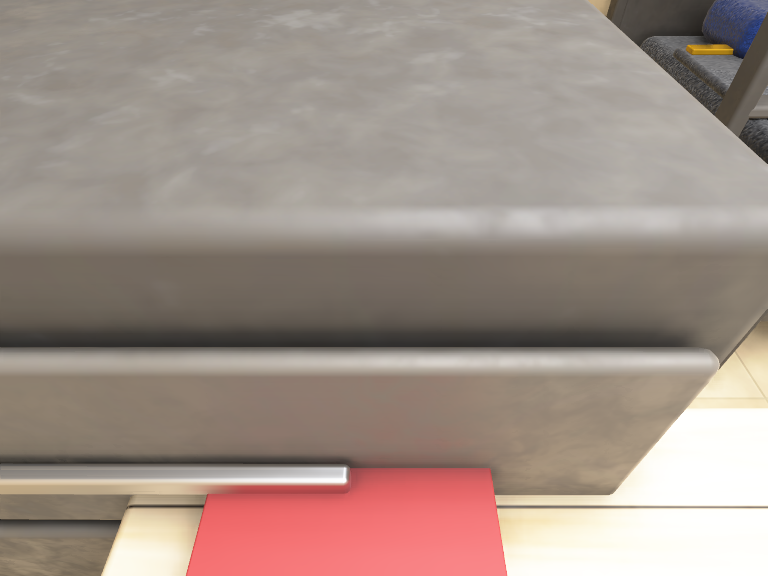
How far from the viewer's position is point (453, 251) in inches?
9.95

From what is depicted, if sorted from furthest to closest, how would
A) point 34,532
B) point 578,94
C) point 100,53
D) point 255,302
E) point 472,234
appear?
point 34,532 > point 100,53 > point 578,94 > point 255,302 > point 472,234

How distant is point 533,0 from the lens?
20.97 inches

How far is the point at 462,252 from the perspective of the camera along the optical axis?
0.25 metres

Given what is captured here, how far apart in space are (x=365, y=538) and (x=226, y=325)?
0.597 ft

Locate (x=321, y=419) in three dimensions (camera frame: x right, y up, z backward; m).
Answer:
(-0.042, -0.089, -0.319)

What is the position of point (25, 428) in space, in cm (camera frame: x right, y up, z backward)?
(-25.1, -9.8, -32.9)

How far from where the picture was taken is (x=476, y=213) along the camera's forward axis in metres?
0.25

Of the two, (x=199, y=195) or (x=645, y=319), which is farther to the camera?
(x=645, y=319)

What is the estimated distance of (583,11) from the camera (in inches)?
19.76

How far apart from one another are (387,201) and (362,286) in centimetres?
5.1

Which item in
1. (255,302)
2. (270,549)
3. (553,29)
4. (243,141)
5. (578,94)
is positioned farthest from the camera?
(553,29)

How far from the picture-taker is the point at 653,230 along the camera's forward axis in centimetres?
24.9

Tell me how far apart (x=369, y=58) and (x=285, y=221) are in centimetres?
23.1

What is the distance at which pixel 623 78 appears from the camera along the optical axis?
14.73 inches

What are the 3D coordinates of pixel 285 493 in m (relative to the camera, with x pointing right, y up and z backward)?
(-0.075, -0.157, -0.358)

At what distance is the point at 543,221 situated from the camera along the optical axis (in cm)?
24.9

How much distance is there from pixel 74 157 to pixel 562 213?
11.52 inches

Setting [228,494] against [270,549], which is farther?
[228,494]

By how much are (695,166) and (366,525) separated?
32.2 cm

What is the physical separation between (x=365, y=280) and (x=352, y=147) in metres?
0.09

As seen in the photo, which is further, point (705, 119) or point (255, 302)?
point (705, 119)

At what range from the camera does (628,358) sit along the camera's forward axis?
280 mm
